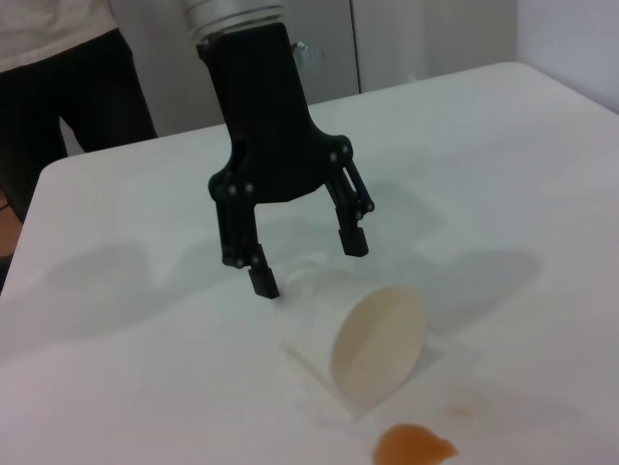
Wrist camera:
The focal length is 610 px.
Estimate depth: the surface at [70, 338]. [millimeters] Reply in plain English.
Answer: Relative to the camera, the surface at [70, 338] sits at a depth of 456 millimeters.
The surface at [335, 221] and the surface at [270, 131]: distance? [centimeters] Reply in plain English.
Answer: The Euclidean distance from the surface at [335, 221] to the surface at [270, 131] measures 21.3 centimeters.
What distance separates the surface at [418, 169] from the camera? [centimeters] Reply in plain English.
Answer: Measured from the camera, the surface at [418, 169] is 61.0 centimeters away.
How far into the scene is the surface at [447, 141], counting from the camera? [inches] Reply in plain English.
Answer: The camera is separated from the surface at [447, 141] by 25.8 inches.
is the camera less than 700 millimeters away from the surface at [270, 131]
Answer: Yes
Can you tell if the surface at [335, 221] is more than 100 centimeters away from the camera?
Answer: No
